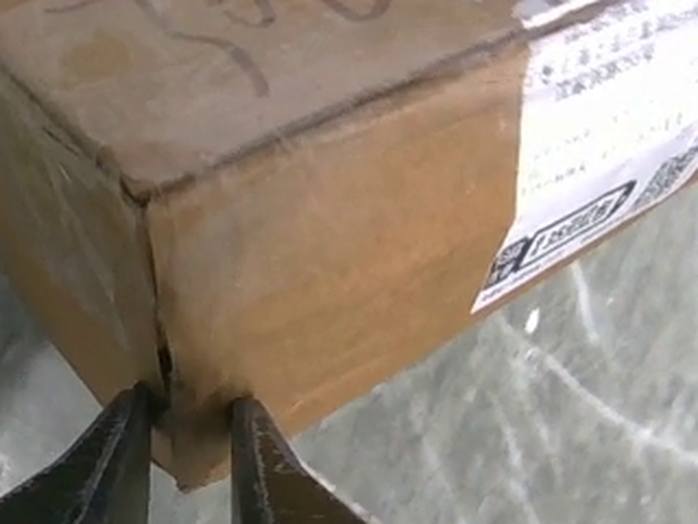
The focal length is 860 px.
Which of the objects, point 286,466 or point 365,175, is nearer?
point 286,466

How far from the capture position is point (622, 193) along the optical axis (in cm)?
18.9

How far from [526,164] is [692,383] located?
0.729 ft

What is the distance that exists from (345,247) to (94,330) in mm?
47

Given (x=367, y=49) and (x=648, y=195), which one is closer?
(x=367, y=49)

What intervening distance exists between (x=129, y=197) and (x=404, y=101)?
0.149ft

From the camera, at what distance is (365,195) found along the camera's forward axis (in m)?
0.14

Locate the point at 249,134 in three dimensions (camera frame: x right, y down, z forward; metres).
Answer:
(-0.014, -0.018, 0.121)

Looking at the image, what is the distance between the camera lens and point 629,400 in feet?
1.06

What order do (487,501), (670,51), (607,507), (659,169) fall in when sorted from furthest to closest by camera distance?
(607,507) > (487,501) > (659,169) > (670,51)

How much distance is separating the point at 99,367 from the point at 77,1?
0.215 ft

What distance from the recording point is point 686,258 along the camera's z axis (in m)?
0.34

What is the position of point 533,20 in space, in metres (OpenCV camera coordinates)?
(0.030, -0.040, 0.150)

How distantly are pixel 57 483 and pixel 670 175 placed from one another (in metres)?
0.16

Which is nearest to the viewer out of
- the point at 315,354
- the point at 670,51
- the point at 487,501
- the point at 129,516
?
the point at 129,516

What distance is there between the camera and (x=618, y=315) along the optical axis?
31.8 centimetres

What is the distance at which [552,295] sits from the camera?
0.977 feet

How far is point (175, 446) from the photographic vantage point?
0.14m

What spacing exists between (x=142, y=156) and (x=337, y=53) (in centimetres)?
3.8

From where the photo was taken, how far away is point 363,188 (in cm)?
13.4

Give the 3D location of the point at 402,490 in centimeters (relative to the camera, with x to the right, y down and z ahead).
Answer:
(1.6, 7.0, 26.2)

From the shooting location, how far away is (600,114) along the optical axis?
0.17 metres

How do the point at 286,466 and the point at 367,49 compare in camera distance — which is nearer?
the point at 286,466
